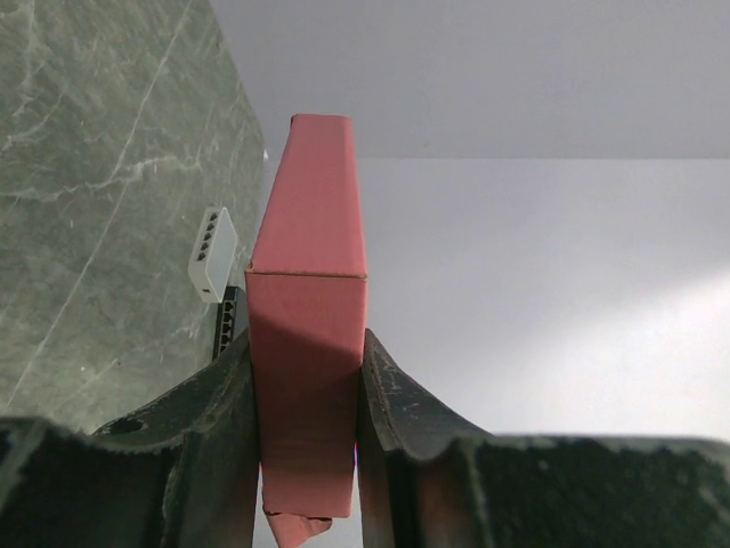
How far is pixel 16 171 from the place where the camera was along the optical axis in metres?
0.286

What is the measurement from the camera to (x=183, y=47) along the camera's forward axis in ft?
1.702

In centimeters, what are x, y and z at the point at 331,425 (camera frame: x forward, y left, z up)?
(12.1, 0.8, -3.7)

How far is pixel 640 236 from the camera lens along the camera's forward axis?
0.859m

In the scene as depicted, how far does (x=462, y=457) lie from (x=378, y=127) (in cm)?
83.5

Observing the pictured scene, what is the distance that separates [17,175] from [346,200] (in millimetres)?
267

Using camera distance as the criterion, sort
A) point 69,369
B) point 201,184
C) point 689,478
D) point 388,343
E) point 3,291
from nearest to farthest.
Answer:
point 689,478 < point 3,291 < point 69,369 < point 201,184 < point 388,343

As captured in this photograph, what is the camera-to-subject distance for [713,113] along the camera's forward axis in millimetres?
786

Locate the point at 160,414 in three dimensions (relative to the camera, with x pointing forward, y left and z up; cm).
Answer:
(8.0, 3.4, -2.3)

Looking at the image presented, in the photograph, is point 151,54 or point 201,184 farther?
point 201,184

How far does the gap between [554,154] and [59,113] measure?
2.621ft

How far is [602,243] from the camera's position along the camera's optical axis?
33.71 inches

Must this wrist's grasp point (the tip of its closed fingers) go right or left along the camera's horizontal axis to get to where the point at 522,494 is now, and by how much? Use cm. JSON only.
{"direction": "right", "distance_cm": 2.6}

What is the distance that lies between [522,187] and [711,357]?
0.397m

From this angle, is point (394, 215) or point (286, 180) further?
point (394, 215)

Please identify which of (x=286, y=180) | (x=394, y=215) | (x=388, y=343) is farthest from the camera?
(x=394, y=215)

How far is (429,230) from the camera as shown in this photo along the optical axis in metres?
0.868

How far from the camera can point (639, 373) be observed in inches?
31.03

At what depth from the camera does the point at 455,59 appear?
68.3cm

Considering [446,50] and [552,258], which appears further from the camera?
[552,258]

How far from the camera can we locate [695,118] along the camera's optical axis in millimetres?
798

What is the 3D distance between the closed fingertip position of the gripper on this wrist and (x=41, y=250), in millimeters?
257

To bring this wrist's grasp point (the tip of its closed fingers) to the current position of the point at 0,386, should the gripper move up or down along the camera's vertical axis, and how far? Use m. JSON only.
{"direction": "down", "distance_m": 0.049}

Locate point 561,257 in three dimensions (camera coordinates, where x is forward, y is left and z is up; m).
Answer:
(0.849, -0.330, 0.028)

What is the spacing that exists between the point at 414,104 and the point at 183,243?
1.426 feet

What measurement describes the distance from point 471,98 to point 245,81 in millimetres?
342

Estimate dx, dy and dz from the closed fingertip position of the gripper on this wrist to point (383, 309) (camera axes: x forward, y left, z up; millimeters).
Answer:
(675, -45, -41)
